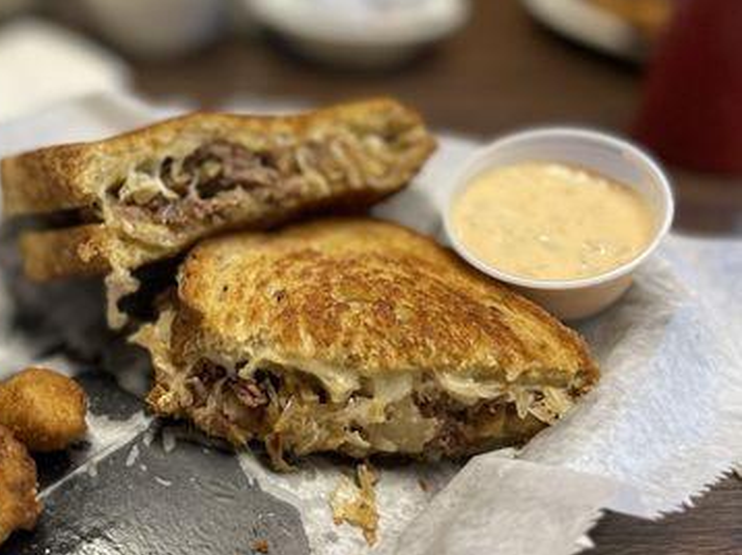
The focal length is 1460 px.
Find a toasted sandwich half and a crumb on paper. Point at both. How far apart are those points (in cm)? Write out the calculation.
Toasted sandwich half: at (359, 346), depth ~ 38.8 cm
Crumb on paper: at (357, 502), depth ~ 39.4 cm
Offset across the image ~ 4.2 cm
Depth offset = 39.4 - 38.8 = 0.6 cm
Distance = sqrt(offset across the image**2 + depth offset**2) = sqrt(4.2**2 + 0.6**2) = 4.2 cm
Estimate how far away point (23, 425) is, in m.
0.40
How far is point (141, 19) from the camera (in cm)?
66.4
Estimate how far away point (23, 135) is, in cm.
49.4
